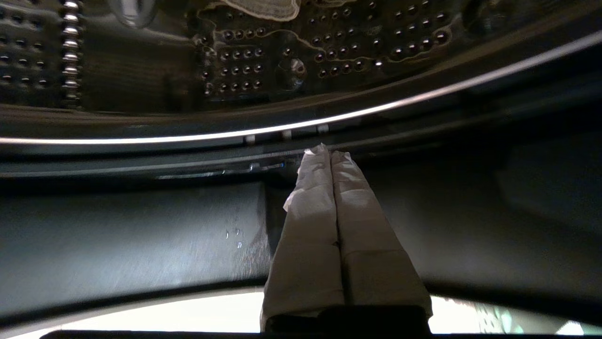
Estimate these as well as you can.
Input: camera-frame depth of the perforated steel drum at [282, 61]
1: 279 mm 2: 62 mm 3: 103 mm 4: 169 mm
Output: 1
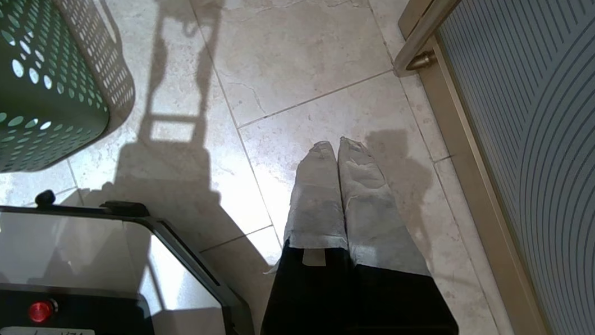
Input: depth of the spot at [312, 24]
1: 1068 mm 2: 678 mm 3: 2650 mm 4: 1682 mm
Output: 2
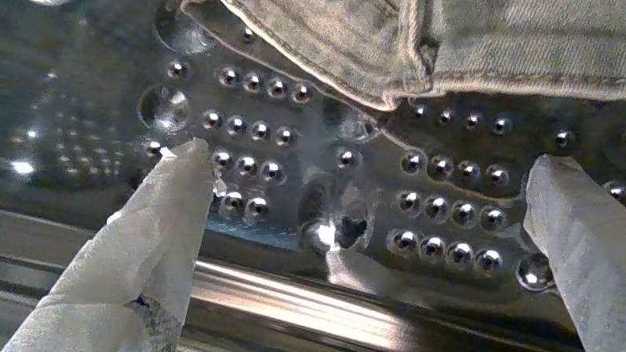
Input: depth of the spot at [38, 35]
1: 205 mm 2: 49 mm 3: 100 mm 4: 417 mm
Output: 1
